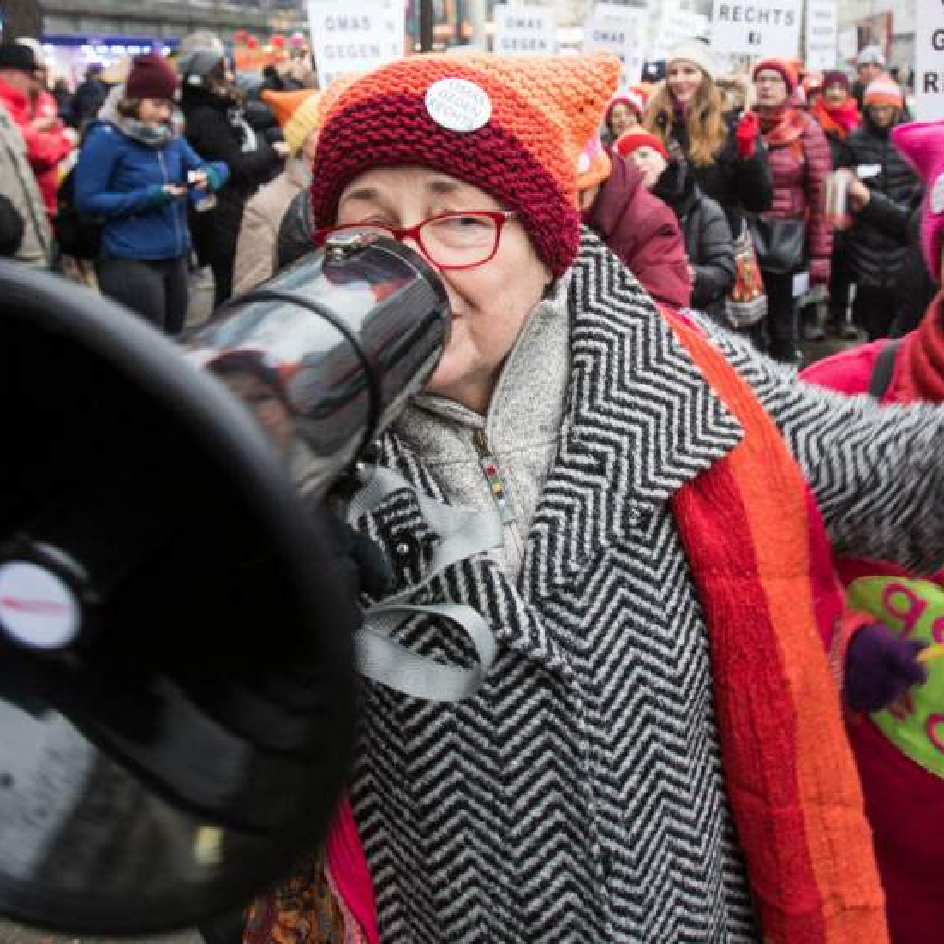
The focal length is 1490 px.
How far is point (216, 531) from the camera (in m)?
1.80
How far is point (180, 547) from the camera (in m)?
1.82
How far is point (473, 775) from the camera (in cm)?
214.8
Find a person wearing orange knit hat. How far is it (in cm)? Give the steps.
Pixel: (276, 189)
Edge pixels: (242, 292), (309, 89)
Apparent span = √((309 - 242)² + (292 - 89)²) = 214 px
Physical span ≈ 68.6 cm
Depth = focal length × physical span / apparent span = 1490 × 68.6 / 214 = 477.6 cm
